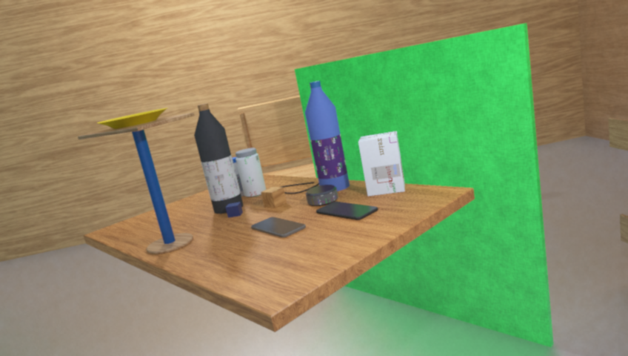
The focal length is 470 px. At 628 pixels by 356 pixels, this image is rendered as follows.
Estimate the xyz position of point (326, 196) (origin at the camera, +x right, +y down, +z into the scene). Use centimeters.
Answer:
(3.4, 4.7, 121.6)

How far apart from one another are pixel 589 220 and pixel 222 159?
1926mm

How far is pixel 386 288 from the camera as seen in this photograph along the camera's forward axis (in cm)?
195.2

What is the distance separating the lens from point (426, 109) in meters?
1.548

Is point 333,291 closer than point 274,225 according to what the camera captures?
Yes

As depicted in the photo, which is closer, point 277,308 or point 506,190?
point 277,308

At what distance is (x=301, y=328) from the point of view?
1.871m

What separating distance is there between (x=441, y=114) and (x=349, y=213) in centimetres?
60.4

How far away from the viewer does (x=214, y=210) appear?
135.4 cm

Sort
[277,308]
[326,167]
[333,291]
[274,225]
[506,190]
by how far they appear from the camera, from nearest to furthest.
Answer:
1. [277,308]
2. [333,291]
3. [274,225]
4. [326,167]
5. [506,190]

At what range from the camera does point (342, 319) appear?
188.1cm

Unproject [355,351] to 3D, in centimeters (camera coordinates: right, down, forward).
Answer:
(14.9, 61.8, 165.7)

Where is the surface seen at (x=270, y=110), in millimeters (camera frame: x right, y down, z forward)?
(-240, -371, 2580)

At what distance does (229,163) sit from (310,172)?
3.799 feet

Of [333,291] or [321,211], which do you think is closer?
[333,291]

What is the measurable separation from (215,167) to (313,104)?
12.77 inches

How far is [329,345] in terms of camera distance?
172.8 cm

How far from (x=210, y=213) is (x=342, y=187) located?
1.293 ft

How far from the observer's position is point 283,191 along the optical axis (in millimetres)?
1309

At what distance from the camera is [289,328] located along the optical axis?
6.214ft

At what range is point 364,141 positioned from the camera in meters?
1.188

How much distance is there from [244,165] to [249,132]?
120.5 centimetres

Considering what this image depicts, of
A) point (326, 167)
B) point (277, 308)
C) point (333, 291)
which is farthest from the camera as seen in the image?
point (326, 167)
